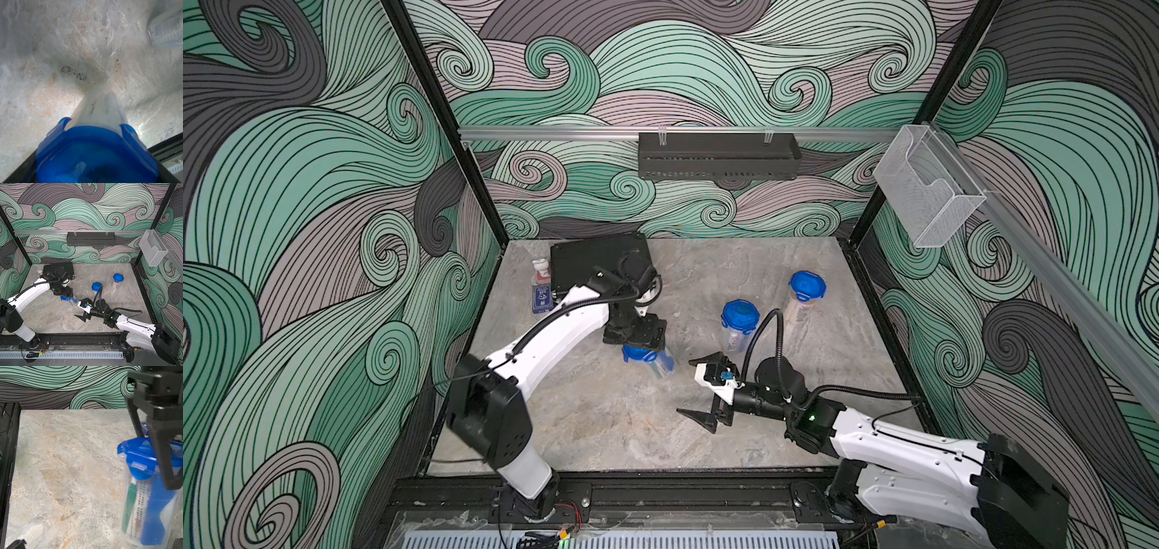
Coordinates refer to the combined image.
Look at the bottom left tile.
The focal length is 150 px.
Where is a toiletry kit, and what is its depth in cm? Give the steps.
Position in the image: (139, 512)
Edges: (125, 500), (179, 498)
Apparent size = √((179 - 125)² + (500 - 498)²) = 54 px
True size ≈ 6.1 cm
Depth = focal length · true size / apparent size = 150 · 6.1 / 54 = 16.9 cm
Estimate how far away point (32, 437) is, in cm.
45.9
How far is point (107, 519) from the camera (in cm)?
30.6
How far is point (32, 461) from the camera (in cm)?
38.9
